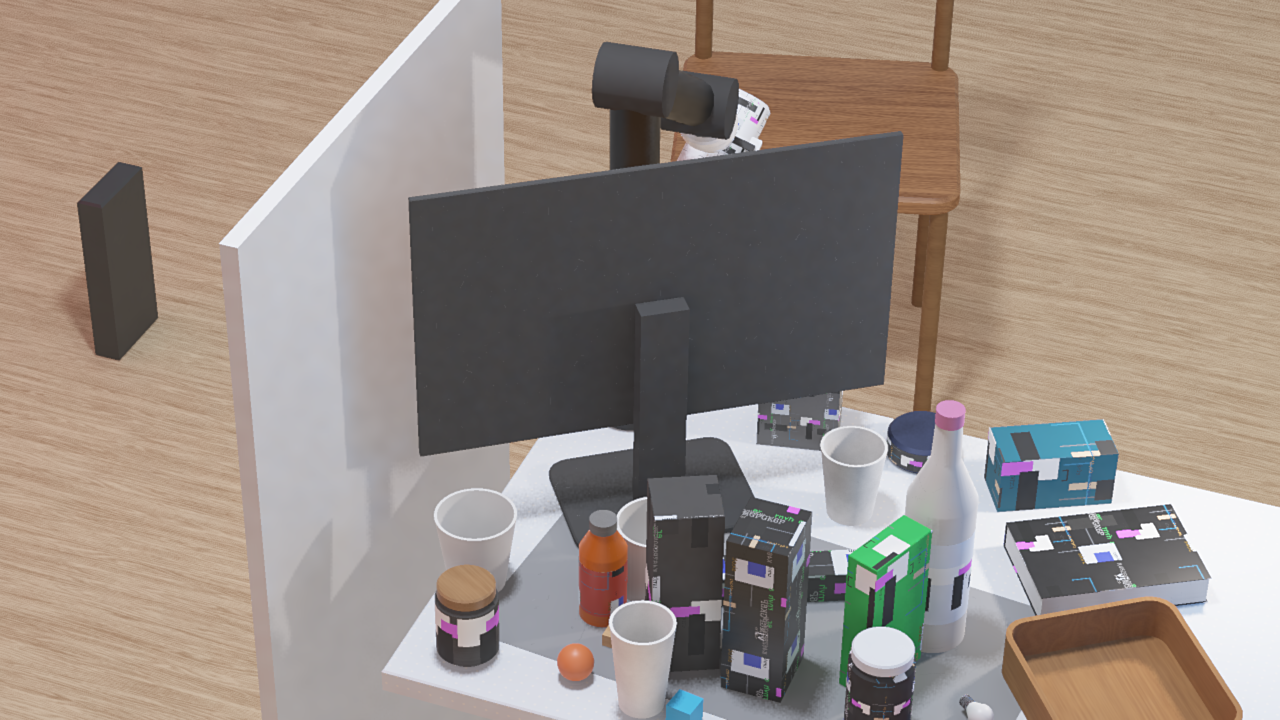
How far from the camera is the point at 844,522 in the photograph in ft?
10.563

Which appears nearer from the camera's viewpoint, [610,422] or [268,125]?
[610,422]

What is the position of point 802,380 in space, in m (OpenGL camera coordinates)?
(0.185, -0.023, -3.213)

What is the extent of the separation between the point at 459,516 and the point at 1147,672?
76.8 cm

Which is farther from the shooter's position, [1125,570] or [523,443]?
[523,443]

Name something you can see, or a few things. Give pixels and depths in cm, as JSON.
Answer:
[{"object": "cup", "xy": [477, 530], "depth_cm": 313.8}, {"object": "bottle", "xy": [602, 569], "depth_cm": 302.6}]

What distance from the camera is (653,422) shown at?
315.5cm

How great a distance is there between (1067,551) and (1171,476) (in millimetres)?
1330

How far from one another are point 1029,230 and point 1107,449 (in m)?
1.797

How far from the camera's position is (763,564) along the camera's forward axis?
287.9cm

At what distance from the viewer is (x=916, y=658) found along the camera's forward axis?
3.032 metres

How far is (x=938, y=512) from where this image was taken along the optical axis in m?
2.937

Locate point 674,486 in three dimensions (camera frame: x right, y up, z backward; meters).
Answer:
(0.036, -0.132, -2.936)

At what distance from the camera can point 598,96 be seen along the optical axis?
10.217 feet

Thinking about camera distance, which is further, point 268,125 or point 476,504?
point 268,125

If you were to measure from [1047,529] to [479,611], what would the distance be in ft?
2.163

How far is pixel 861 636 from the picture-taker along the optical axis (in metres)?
2.893

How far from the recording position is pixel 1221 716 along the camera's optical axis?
115.87 inches
